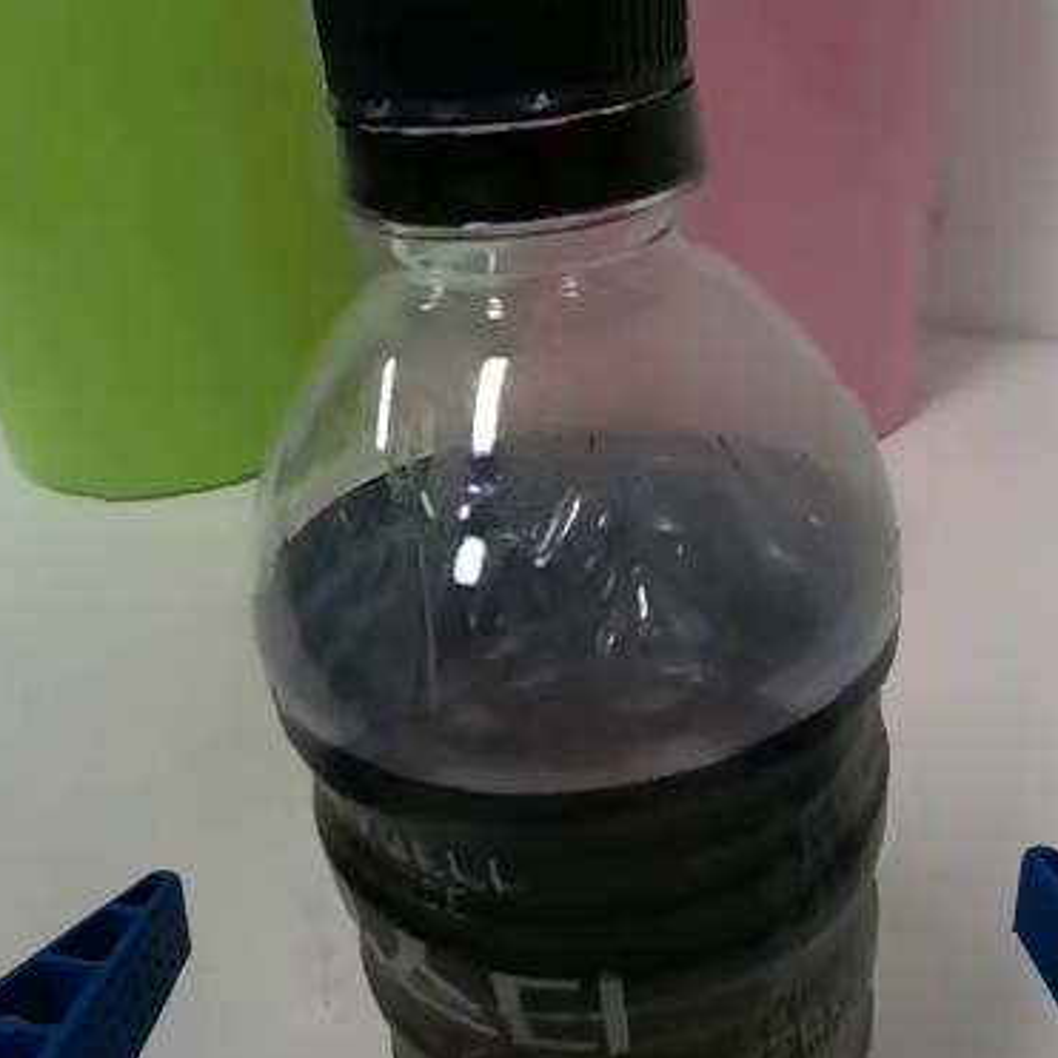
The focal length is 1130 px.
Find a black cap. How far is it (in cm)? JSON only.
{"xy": [506, 9], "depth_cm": 8.0}
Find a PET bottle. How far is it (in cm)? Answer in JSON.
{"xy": [583, 654], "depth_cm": 9.4}
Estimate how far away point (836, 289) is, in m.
0.348
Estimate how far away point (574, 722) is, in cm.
9.4
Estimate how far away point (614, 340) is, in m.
0.095
